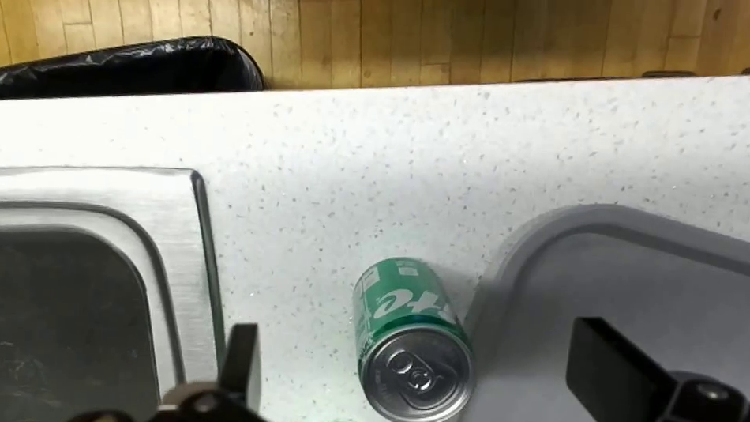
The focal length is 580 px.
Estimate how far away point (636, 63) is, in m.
1.123
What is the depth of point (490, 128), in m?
0.335
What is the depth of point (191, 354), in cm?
38.9
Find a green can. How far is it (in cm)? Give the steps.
Location: (415, 358)
Edges: (356, 345), (465, 336)
Size in pixels = sqrt((465 - 356)^2 + (345 - 336)^2) = 109 px
Actual size: about 5.2 cm
Distance from the camera = focal length * actual size / size in pixels = 580 * 5.2 / 109 = 27.7 cm
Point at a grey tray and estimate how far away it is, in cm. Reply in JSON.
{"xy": [692, 289], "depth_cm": 35.8}
